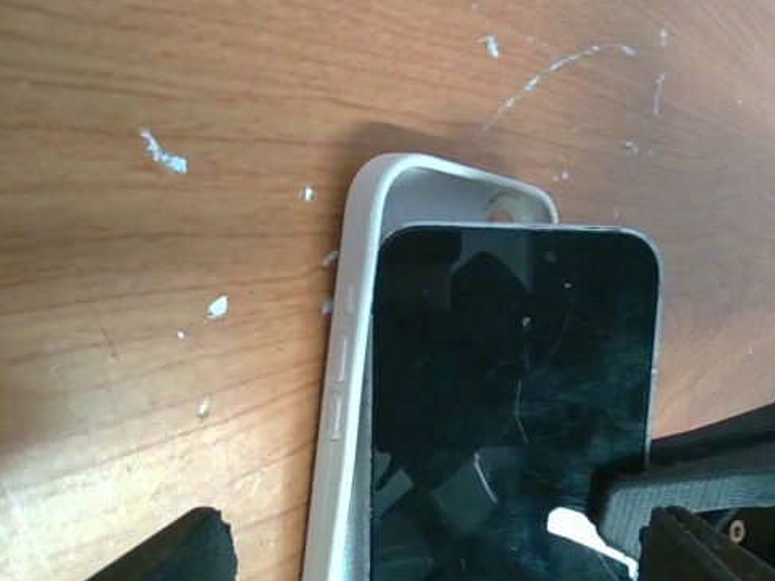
How far must you still advance to be level with the white phone case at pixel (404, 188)?
Options: 0.151 m | 0.049 m | 0.086 m
-> 0.086 m
How much higher or lower than the tool line is the white phone case, as seen by the wrist camera?
Options: up 0.035 m | down 0.035 m
-> up 0.035 m
